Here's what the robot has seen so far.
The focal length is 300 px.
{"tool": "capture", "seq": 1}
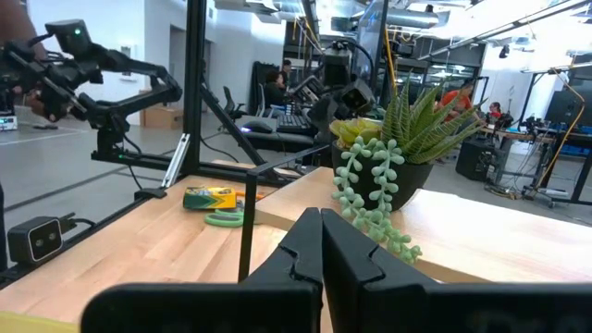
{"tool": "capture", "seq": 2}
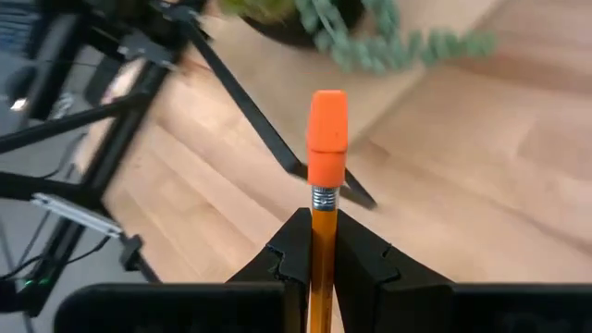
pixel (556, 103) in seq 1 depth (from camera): 4264 millimetres
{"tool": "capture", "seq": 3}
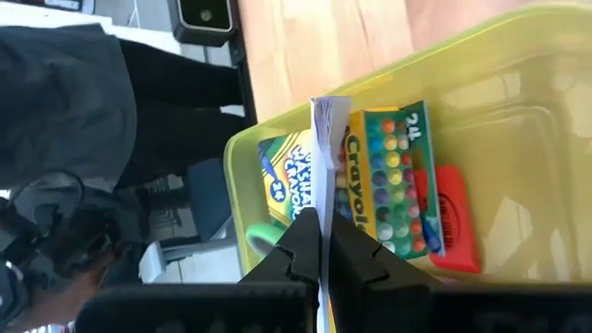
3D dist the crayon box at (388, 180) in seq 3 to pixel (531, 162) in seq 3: 54 millimetres
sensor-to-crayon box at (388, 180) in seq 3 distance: 137 millimetres
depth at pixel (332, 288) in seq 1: 84 millimetres
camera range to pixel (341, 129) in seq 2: 84 millimetres
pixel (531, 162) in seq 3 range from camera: 115 millimetres
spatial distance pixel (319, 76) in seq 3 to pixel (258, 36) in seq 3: 82 millimetres
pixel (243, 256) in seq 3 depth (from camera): 231 millimetres
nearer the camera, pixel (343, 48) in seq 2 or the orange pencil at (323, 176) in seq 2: the orange pencil at (323, 176) in seq 2
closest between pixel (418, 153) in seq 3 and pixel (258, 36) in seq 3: pixel (418, 153) in seq 3
